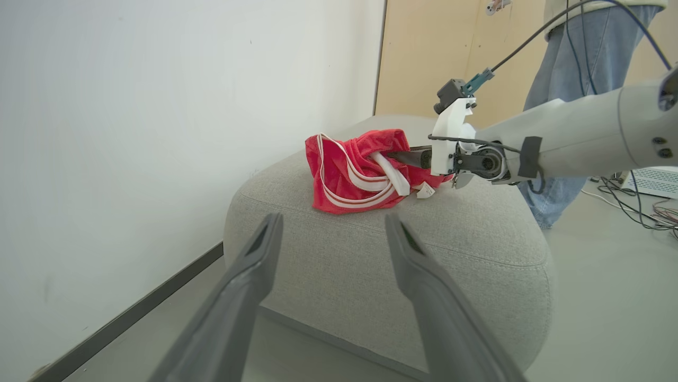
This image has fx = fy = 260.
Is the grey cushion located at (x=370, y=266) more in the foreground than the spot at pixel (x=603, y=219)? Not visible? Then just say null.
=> yep
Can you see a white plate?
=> nope
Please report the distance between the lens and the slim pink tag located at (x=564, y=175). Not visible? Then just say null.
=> null
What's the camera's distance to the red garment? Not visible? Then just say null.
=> 380 millimeters
